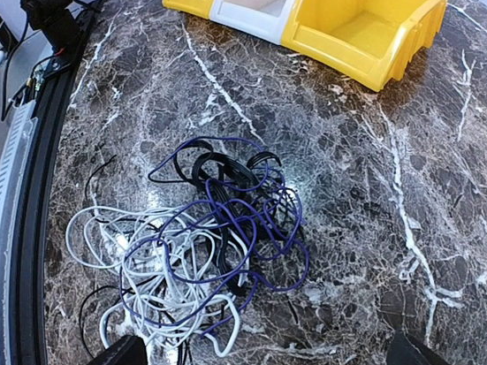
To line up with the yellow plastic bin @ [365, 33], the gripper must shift right.
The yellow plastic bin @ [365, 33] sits three hundred twenty-five millimetres from the camera.
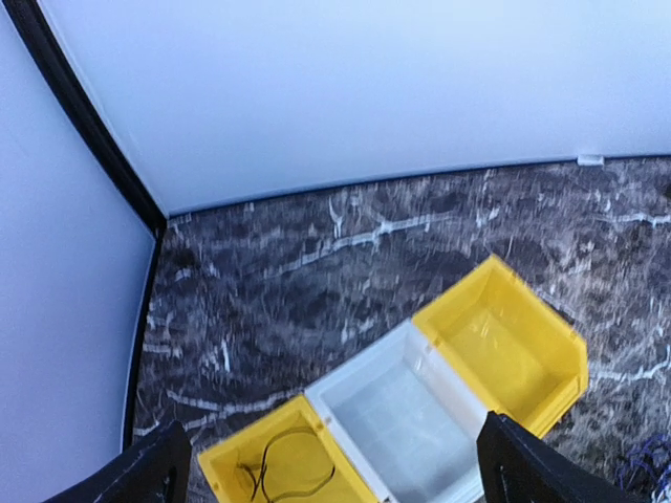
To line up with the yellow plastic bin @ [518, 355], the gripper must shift right.
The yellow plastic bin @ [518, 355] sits three hundred sixty-two millimetres from the camera.
